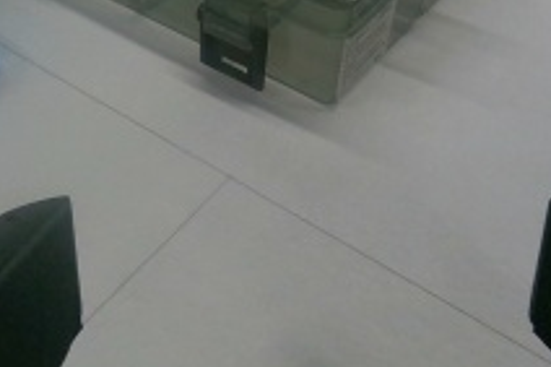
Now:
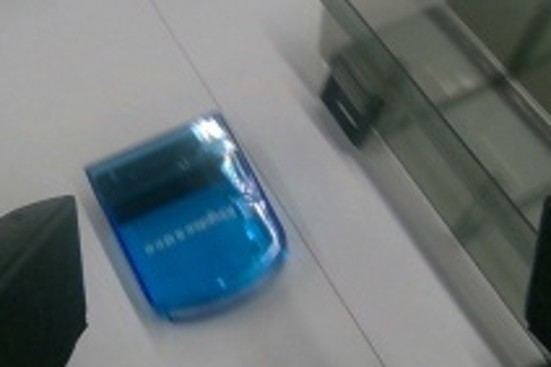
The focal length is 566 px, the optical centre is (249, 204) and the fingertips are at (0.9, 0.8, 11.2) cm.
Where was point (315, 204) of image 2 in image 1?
[18, 29]
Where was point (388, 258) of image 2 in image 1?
[88, 42]
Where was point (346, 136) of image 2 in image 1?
out of view
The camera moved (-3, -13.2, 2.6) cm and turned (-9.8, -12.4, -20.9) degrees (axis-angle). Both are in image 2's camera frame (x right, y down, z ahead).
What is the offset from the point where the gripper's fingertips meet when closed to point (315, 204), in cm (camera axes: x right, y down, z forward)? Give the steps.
In image 1: (18, 29)
Lens distortion: small
Without the rotation = (18, 29) rotated by (9.8, 12.4, 20.9) degrees = (232, -123)
Shift in y = -123 - 204 = -327 px
Pixels from centre = -123 - 204 = -327 px
Depth = (focal length · move down - pixels from centre · move ahead) / shift = (566 · (-13.2) - (-327) · 2.6) / (-327) = (-7471.2 - (-850.2)) / (-327) = -6621 / (-327) = 20.2 cm
Right of the camera = (x - centre x) · depth / focal length = (315 - 249) · 20.2 / 566 = 2.4 cm
Down from the camera = (y - centre y) · depth / focal length = (204 - 204) · 20.2 / 566 = 0.0 cm
From the fingertips = (right, down, depth) - fingertips = (2.4, 0.0, 20.2) - (0.9, 0.8, 11.2) = (1.5, -0.8, 9.0) cm
Between the fingers? no
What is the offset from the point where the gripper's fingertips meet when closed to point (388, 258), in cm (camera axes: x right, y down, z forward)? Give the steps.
In image 1: (88, 42)
Lens distortion: small
Without the rotation = (88, 42) rotated by (9.8, 12.4, 20.9) degrees = (294, -89)
Shift in y = -89 - 258 = -347 px
Pixels from centre = -89 - 204 = -293 px
Depth = (focal length · move down - pixels from centre · move ahead) / shift = (566 · (-13.2) - (-293) · 2.6) / (-347) = (-7471.2 - (-761.8)) / (-347) = -6709.4 / (-347) = 19.3 cm
Right of the camera = (x - centre x) · depth / focal length = (388 - 249) · 19.3 / 566 = 4.7 cm
Down from the camera = (y - centre y) · depth / focal length = (258 - 204) · 19.3 / 566 = 1.8 cm
From the fingertips = (right, down, depth) - fingertips = (4.7, 1.8, 19.3) - (0.9, 0.8, 11.2) = (3.8, 1.0, 8.1) cm
Between the fingers? no
